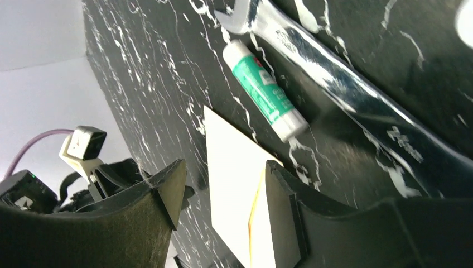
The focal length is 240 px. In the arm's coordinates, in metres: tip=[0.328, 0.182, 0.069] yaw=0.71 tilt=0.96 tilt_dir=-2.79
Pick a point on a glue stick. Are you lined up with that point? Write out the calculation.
Glue stick: at (288, 123)
Spot straight below the gripper: (284, 135)
Gap right in the image ≈ 0.011 m
Gap up in the image ≈ 0.020 m
Image right, in the arm's axes = (cos(yaw), sin(yaw)) = (cos(0.71), sin(0.71)) = (0.758, 0.652)
Image up, in the arm's axes = (-sin(yaw), cos(yaw)) = (-0.652, 0.758)
Move = gap right × image right + gap up × image up = 0.011 × (0.758, 0.652) + 0.020 × (-0.652, 0.758) = (-0.005, 0.022) m
Goal = tip + move = (0.328, 0.182) + (-0.005, 0.022) = (0.323, 0.204) m
Length of the move = √((-0.005)² + 0.022²) = 0.023 m
Lined up (within 0.02 m)? 0.023 ≥ 0.02, so no
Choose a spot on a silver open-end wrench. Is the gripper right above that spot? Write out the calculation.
Silver open-end wrench: at (440, 168)
Spot straight below the gripper: (284, 135)
Gap right in the image ≈ 0.088 m
Gap up in the image ≈ 0.030 m, after correcting for the viewing angle (in raw pixels, the point is below the landing spot)
Image right, in the arm's axes = (cos(yaw), sin(yaw)) = (cos(0.71), sin(0.71)) = (0.758, 0.652)
Image up, in the arm's axes = (-sin(yaw), cos(yaw)) = (-0.652, 0.758)
Move = gap right × image right + gap up × image up = 0.088 × (0.758, 0.652) + 0.030 × (-0.652, 0.758) = (0.047, 0.080) m
Goal = tip + move = (0.328, 0.182) + (0.047, 0.080) = (0.375, 0.262) m
Length of the move = √(0.047² + 0.080²) = 0.093 m
Lined up (within 0.02 m)? 0.093 ≥ 0.02, so no
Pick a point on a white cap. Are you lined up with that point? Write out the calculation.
White cap: at (235, 50)
Spot straight below the gripper: (284, 135)
Gap right in the image ≈ -0.040 m
Gap up in the image ≈ 0.055 m
Image right, in the arm's axes = (cos(yaw), sin(yaw)) = (cos(0.71), sin(0.71)) = (0.758, 0.652)
Image up, in the arm's axes = (-sin(yaw), cos(yaw)) = (-0.652, 0.758)
Move = gap right × image right + gap up × image up = -0.040 × (0.758, 0.652) + 0.055 × (-0.652, 0.758) = (-0.066, 0.016) m
Goal = tip + move = (0.328, 0.182) + (-0.066, 0.016) = (0.262, 0.198) m
Length of the move = √((-0.066)² + 0.016²) = 0.068 m
Lined up (within 0.02 m)? 0.068 ≥ 0.02, so no
